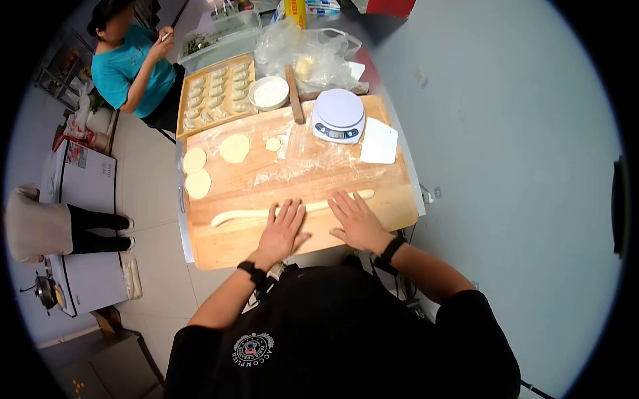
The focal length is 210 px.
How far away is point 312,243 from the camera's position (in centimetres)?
54.4

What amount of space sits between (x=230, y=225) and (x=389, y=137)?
53.6 centimetres

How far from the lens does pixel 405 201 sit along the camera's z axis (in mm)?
568

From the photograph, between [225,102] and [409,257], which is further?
[225,102]

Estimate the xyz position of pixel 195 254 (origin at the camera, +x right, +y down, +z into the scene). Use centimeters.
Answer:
(-35.9, 14.5, 53.2)

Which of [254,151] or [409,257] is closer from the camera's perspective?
[409,257]

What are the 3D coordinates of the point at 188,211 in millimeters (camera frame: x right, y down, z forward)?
(-390, 14, 550)

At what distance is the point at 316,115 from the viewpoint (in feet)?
1.846

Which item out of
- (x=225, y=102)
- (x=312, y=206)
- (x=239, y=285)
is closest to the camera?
(x=239, y=285)

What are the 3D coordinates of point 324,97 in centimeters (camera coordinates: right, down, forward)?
(3.2, -32.9, 55.5)

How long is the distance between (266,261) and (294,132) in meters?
0.372

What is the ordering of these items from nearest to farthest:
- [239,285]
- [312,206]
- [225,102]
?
[239,285], [312,206], [225,102]

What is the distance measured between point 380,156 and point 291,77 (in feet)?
1.274

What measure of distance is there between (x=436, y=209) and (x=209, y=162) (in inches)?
40.40

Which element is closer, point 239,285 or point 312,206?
point 239,285

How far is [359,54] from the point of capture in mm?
641

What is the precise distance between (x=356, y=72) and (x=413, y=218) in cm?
54.6

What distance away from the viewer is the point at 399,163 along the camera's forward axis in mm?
573

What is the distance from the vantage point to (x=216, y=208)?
1.819 ft

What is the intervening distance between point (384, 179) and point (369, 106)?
24.6 cm

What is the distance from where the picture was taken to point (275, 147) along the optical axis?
568 millimetres

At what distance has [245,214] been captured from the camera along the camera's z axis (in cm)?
55.0

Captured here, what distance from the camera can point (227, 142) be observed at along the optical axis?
0.568m
